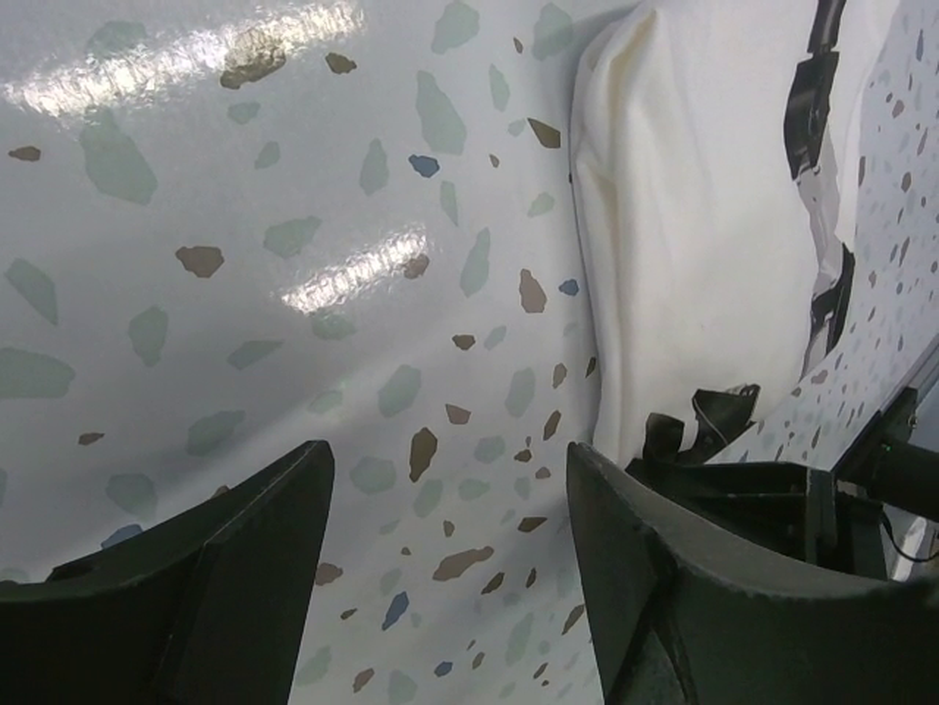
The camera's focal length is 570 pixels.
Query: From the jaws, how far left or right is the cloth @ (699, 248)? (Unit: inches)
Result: 4.0 inches to the right
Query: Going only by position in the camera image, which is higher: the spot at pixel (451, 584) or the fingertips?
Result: The fingertips
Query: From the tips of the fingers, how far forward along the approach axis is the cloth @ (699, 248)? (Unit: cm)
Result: Approx. 11.1 centimetres
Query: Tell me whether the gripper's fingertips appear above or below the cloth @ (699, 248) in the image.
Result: Below
